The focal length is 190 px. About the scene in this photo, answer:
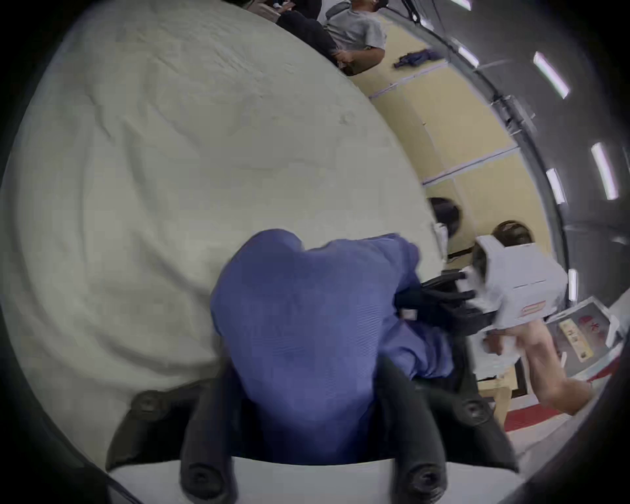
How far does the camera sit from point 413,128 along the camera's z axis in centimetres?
117.7

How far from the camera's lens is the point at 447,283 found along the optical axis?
191 mm

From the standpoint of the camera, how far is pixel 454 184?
108.3cm

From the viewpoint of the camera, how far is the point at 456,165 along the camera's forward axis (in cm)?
104.2

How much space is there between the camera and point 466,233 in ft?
3.586

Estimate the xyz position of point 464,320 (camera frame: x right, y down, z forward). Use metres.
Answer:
(0.150, 0.068, 0.141)

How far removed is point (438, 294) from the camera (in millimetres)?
173

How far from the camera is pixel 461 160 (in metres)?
1.005

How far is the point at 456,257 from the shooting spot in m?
1.160

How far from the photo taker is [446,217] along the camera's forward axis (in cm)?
100.7

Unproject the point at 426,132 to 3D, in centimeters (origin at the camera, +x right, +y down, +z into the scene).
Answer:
(89.4, -96.9, 112.0)
